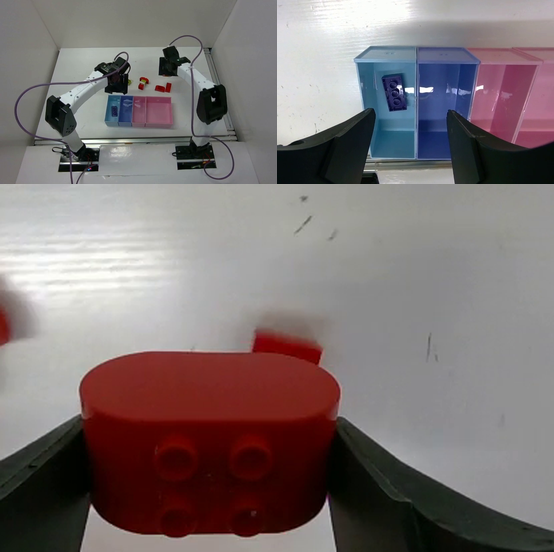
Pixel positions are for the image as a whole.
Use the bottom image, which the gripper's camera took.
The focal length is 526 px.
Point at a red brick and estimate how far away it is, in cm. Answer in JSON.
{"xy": [208, 438], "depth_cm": 12.0}
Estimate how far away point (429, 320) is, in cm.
25.3
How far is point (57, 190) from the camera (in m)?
0.242
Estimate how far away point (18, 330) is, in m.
0.258
